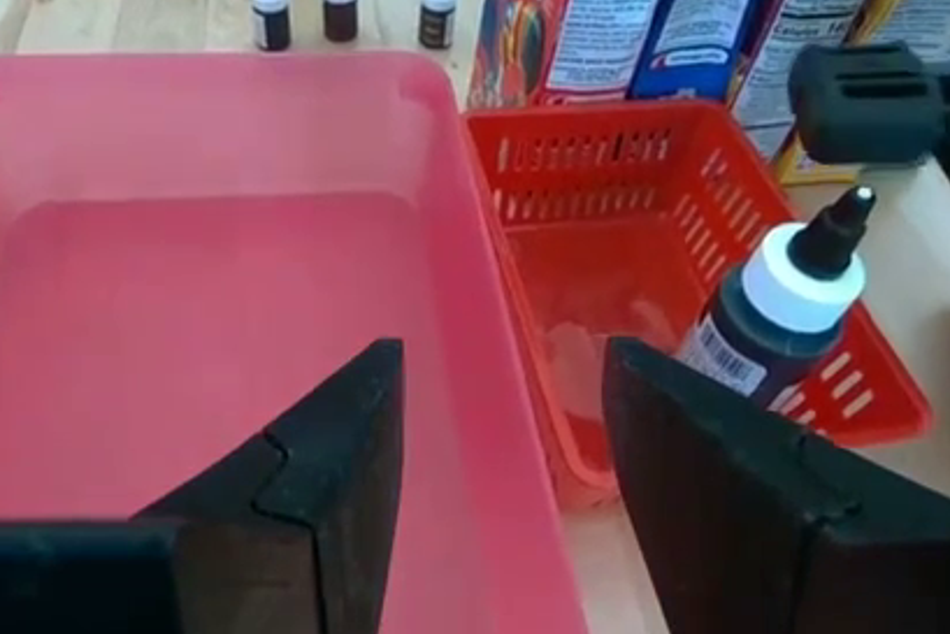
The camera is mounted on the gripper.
Relative to the dark dropper bottle near x=774, y=319, the gripper is on the left.
The gripper backs away from the big pink tray near x=124, y=351 by moving to the right.
